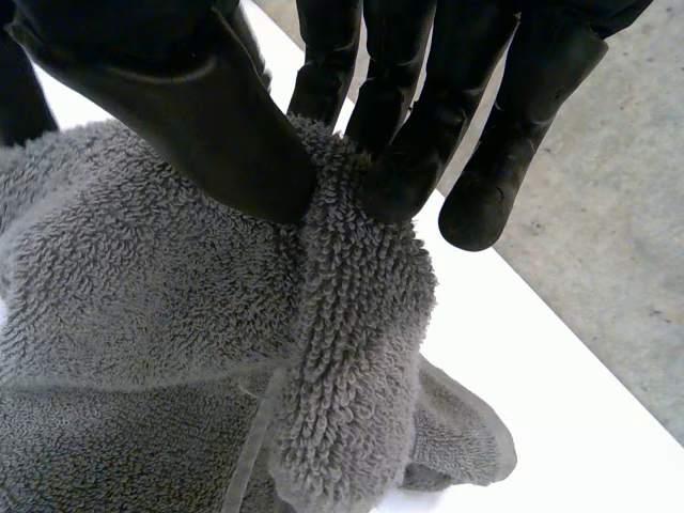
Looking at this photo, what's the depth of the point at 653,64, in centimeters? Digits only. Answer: 54.9
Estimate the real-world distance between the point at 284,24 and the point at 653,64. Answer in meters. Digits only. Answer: 0.663
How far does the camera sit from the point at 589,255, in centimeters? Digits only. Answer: 63.7
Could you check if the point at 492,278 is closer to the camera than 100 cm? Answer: yes
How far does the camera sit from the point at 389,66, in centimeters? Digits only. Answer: 13.5
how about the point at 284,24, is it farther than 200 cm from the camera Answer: no
